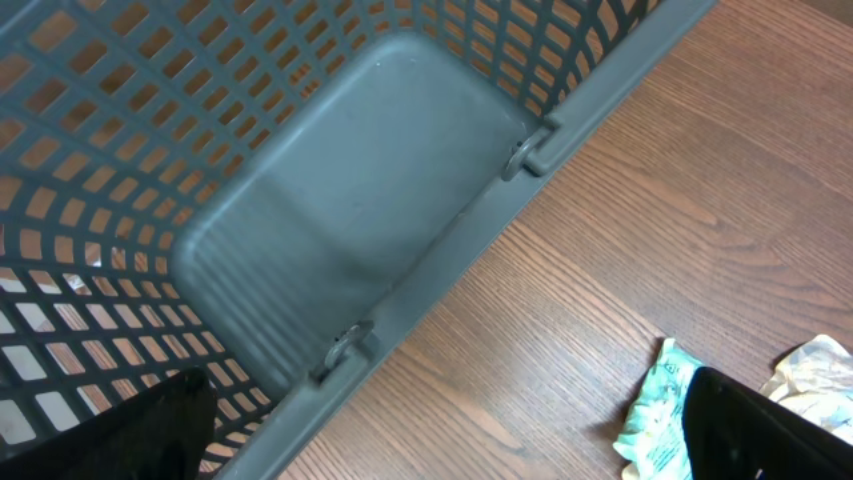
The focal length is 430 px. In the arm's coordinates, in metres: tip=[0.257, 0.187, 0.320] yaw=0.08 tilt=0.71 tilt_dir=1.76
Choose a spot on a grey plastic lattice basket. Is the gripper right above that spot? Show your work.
Grey plastic lattice basket: pixel (360, 228)
Spot straight below the gripper: (459, 361)
Gap right in the image ~ -0.096 m
Gap up in the image ~ 0.127 m
Image right, in the arm's axes = (cos(yaw), sin(yaw)) = (cos(0.08), sin(0.08)) = (0.997, 0.080)
Image up, in the arm's axes = (-sin(yaw), cos(yaw)) = (-0.080, 0.997)
Move = gap right * image right + gap up * image up = -0.096 * (0.997, 0.080) + 0.127 * (-0.080, 0.997) = (-0.106, 0.119) m
Goal = tip + move = (0.257, 0.187) + (-0.106, 0.119) = (0.151, 0.306) m
Length of the move = sqrt((-0.106)**2 + 0.119**2) = 0.159 m
Lined up (within 0.02 m)? 0.159 >= 0.02, so no
